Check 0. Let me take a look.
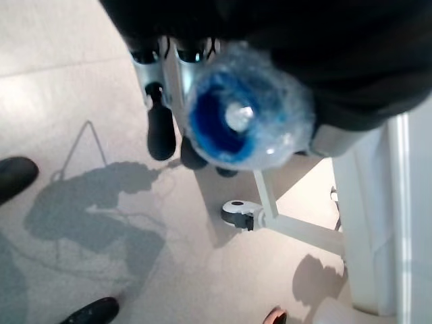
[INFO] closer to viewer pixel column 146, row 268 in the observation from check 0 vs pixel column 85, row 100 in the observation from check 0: pixel column 85, row 100 in the observation from check 0
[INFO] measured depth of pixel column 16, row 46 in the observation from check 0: 426mm
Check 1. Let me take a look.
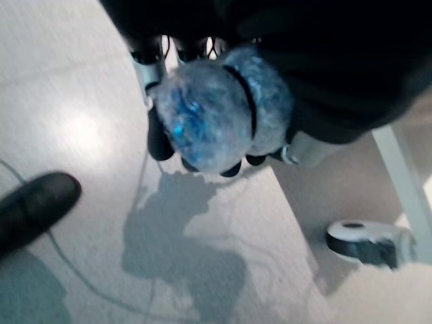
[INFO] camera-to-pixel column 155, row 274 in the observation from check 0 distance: 591mm
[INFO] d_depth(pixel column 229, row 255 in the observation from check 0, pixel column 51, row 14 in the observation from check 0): 275mm
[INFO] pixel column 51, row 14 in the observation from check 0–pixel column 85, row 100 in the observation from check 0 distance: 192mm
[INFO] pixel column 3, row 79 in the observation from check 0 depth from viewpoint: 416mm
